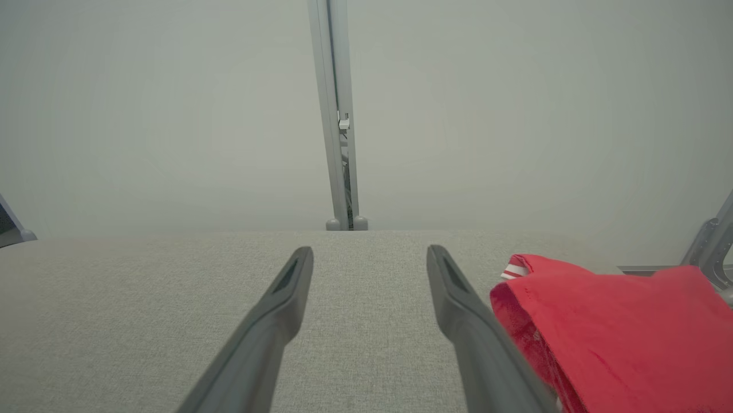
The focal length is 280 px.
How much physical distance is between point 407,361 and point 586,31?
707 millimetres

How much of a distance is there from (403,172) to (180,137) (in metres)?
0.556

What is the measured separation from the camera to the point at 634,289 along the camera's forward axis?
21.3 cm

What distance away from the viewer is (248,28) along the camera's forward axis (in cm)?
57.8

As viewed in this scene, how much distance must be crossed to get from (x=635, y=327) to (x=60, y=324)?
528mm

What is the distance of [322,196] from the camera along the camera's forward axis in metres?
0.746

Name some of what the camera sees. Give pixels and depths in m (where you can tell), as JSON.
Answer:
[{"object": "grey metal bracket", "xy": [712, 243]}, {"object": "garment", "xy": [618, 326], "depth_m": 0.189}]

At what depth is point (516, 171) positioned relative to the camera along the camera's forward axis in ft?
2.247

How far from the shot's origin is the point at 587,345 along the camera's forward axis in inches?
7.13

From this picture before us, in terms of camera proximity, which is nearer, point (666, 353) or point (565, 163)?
point (666, 353)

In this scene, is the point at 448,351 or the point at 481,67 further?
the point at 481,67

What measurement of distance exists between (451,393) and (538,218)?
0.669 metres

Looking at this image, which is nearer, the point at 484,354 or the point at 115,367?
the point at 484,354

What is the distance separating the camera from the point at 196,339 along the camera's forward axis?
0.267 m

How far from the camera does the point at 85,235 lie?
85.1cm

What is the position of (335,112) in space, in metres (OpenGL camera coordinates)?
(-0.069, 0.262, -0.654)

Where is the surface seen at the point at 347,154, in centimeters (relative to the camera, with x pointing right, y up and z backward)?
(-4.3, 17.9, -70.0)

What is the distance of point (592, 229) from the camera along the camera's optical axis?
0.741 meters
